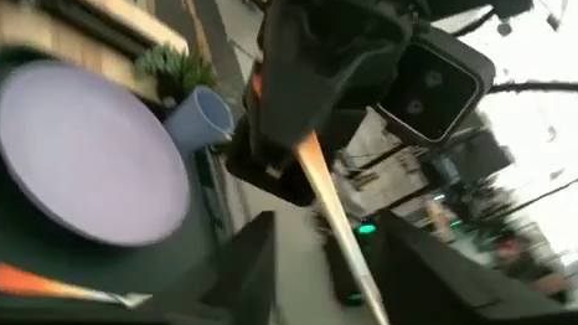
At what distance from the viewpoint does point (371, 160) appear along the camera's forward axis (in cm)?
333.8

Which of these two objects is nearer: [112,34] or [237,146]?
[237,146]

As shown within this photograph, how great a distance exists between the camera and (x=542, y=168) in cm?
355.7

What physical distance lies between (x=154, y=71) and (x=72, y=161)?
279 mm

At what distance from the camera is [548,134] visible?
355.2 cm

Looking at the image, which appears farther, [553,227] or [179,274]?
[553,227]

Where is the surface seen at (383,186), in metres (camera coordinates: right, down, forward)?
(0.776, 0.199, 3.295)

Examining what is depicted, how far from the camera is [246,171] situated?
24.9 cm

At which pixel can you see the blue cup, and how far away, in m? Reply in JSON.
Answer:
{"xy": [201, 118], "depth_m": 0.635}

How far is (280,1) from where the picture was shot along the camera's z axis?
0.570ft

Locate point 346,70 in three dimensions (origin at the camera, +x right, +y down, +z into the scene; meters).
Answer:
(0.024, -0.038, 0.165)

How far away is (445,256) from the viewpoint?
77 mm

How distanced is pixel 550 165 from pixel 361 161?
67.54 inches

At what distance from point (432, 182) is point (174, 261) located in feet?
8.934

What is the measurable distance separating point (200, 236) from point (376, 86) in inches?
20.11

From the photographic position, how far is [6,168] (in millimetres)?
412

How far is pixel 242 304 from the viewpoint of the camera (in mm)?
64

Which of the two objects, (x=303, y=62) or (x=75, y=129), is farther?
(x=75, y=129)
